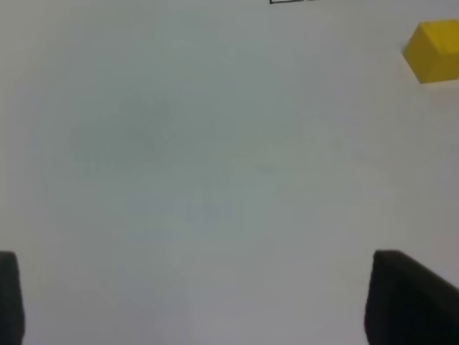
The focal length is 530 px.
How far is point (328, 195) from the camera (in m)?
0.385
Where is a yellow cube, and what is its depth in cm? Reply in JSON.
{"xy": [430, 53], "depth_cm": 44.1}
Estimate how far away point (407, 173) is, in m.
0.397
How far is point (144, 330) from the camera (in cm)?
32.6
